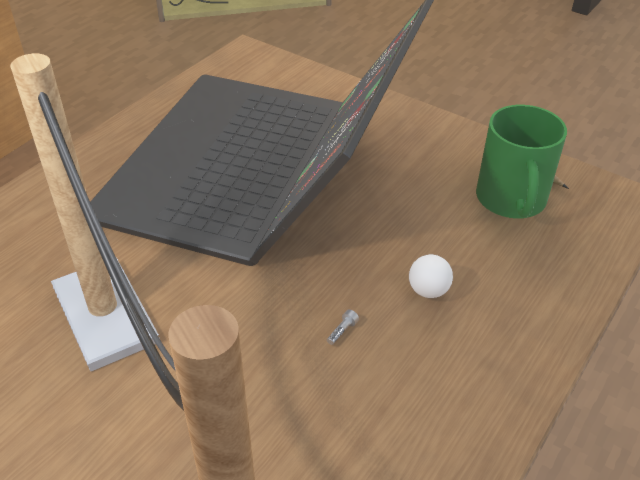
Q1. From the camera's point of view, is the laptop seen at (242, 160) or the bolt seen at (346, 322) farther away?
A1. laptop

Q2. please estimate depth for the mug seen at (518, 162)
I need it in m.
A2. 0.78

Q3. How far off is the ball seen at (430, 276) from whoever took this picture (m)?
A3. 0.72

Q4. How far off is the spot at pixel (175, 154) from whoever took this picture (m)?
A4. 0.89

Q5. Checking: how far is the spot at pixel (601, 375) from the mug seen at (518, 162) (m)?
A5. 0.84

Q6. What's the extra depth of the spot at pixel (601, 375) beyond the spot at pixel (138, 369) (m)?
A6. 0.78

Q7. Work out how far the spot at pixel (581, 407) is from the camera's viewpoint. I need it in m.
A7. 1.41

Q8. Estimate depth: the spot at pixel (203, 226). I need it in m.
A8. 0.80

